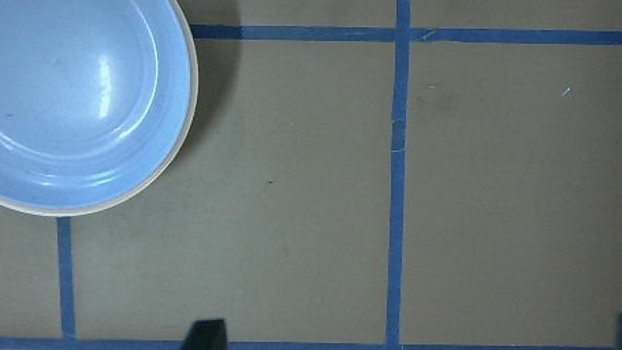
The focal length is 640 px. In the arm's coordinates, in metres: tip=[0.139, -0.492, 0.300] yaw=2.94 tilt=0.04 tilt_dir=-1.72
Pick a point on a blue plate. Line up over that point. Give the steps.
Blue plate: at (64, 63)
Where the gripper would land: (391, 156)
Offset right in the image ≈ -0.231 m
Offset up in the image ≈ 0.073 m
Image right, in the arm's axes = (cos(yaw), sin(yaw)) = (cos(2.94), sin(2.94)) = (-0.980, 0.200)
Image up, in the arm's axes = (-sin(yaw), cos(yaw)) = (-0.200, -0.980)
Move = offset right × image right + offset up × image up = -0.231 × (-0.980, 0.200) + 0.073 × (-0.200, -0.980) = (0.212, -0.118) m
Target = tip + move = (0.139, -0.492) + (0.212, -0.118) = (0.351, -0.610) m
Length of the move = √(0.212² + (-0.118)²) = 0.243 m
Lined up already (within 0.02 m)? 0.243 ≥ 0.02, so no
